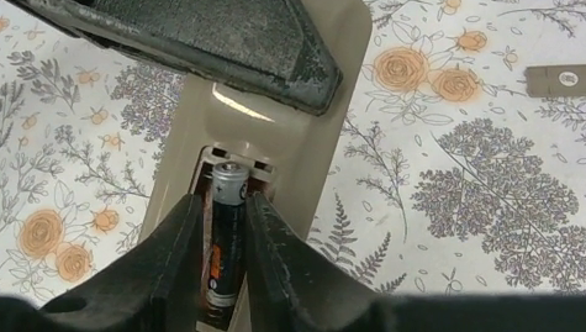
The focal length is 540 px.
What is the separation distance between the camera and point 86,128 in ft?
1.416

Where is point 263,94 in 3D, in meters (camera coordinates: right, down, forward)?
(-0.009, -0.020, 0.145)

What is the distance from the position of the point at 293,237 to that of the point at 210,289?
0.171 feet

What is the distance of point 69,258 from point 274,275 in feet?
1.128

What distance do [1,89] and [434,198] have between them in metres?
0.387

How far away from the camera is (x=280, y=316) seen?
0.245ft

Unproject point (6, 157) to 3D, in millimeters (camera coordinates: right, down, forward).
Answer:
(-248, -7, 434)

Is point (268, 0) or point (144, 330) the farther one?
point (268, 0)

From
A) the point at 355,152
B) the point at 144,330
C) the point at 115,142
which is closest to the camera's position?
the point at 144,330

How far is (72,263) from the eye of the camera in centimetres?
38.6

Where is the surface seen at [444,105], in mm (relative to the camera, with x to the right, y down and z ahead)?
(105, -43, 390)

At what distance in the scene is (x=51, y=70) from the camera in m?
0.463

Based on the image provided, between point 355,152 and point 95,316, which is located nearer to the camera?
point 95,316

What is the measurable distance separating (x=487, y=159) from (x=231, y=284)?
26.6 centimetres

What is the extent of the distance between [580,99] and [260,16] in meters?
0.309

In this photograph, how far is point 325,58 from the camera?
14.2cm

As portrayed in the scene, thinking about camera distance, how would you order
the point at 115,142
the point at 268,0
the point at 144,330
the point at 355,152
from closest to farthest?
the point at 144,330 → the point at 268,0 → the point at 355,152 → the point at 115,142

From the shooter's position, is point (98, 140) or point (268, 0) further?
point (98, 140)

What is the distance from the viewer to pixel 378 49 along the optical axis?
416mm

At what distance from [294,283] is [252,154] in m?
0.069

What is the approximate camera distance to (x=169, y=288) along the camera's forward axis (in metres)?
0.084

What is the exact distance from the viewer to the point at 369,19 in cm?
15.5

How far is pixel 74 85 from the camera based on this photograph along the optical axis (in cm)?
45.2
